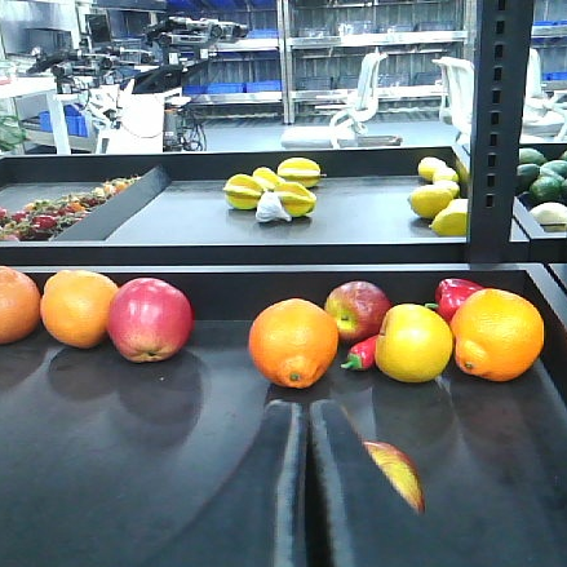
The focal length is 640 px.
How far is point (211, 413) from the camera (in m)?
0.642
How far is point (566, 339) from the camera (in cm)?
63.2
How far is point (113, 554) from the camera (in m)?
0.472
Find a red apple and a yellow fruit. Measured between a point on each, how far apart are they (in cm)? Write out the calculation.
Red apple: pixel (149, 315), depth ≈ 70.8 cm
Yellow fruit: pixel (242, 187), depth ≈ 132.4 cm
Gap across the image ≈ 24.6 cm
Depth gap = 132.4 − 70.8 = 61.6 cm
Distance = √(gap across the image² + depth gap²) = √(24.6² + 61.6²) = 66.3 cm
